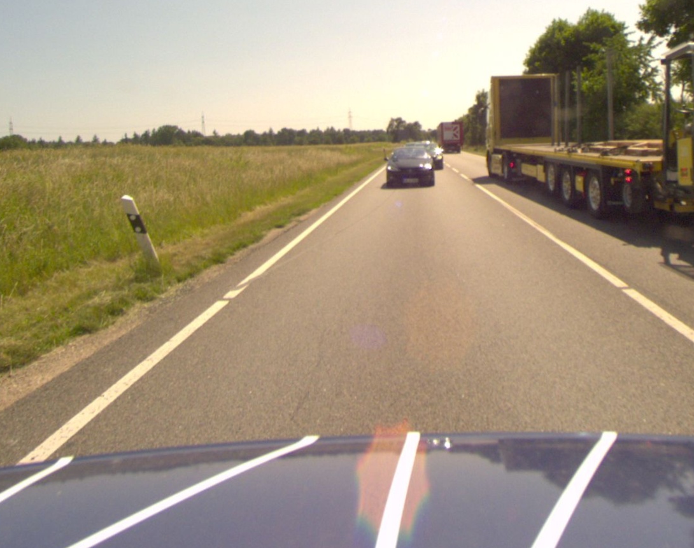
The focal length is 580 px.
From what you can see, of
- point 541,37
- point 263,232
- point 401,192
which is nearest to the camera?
point 263,232

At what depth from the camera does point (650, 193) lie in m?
7.76

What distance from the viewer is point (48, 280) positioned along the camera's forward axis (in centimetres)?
809

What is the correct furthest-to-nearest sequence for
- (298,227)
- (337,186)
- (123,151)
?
(123,151) → (337,186) → (298,227)

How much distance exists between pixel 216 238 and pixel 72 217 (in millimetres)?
2405

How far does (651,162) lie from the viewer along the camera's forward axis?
8307 mm

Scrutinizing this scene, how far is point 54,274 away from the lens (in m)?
8.30

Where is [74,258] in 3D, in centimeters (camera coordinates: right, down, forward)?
(-384, -30, 904)

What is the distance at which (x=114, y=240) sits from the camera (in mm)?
10092

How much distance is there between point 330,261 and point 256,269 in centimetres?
104

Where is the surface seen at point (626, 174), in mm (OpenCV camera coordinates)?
(4303, -1474, 8341)

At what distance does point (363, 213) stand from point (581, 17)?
115 ft

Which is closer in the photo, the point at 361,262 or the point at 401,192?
the point at 361,262

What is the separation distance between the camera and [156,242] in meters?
10.3

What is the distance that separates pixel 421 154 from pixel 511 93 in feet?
13.1

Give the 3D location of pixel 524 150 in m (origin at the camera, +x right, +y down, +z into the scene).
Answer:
(5.23, -3.52, 16.03)

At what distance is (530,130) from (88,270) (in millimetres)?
15034

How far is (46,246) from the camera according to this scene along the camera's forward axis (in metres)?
8.47

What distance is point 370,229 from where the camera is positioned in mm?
11032

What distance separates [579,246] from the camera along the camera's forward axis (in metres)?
8.44

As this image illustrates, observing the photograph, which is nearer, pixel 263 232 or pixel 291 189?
pixel 263 232

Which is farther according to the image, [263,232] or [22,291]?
[263,232]

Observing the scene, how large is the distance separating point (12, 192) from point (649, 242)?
11420 mm
